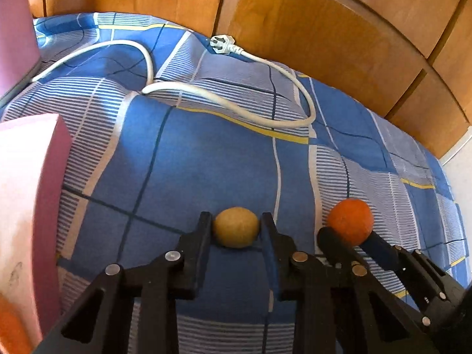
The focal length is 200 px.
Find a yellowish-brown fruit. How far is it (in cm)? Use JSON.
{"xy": [236, 226], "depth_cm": 10.7}
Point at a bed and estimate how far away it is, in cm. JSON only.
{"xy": [204, 166], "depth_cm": 13.9}
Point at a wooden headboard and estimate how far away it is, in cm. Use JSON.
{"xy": [301, 20], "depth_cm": 22.3}
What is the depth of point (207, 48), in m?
0.25
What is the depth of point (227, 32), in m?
0.26
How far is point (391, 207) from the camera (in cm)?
17.3
